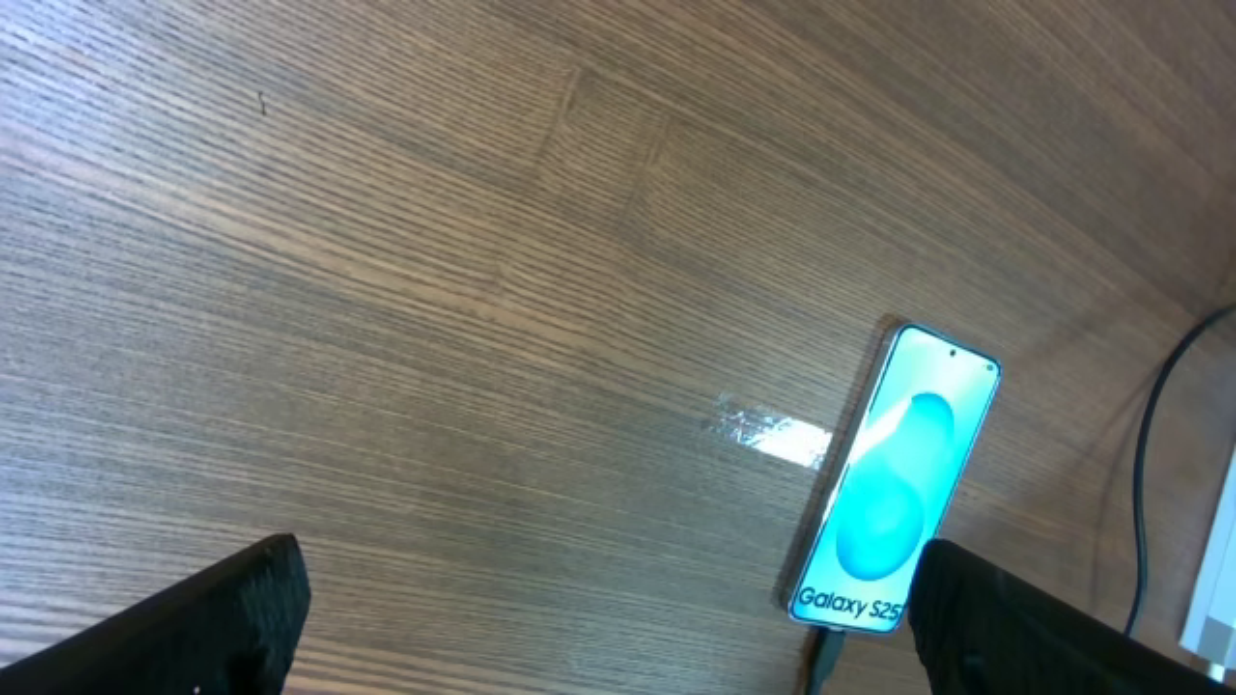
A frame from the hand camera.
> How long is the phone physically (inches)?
About 5.7 inches.
